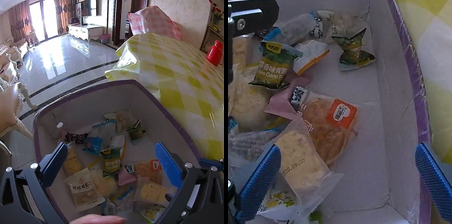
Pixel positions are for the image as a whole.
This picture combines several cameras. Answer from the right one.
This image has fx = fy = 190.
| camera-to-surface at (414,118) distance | 13.3 centimetres |
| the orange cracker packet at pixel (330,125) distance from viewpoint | 19.7 centimetres |
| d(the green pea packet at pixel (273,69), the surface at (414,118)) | 16.3 centimetres |
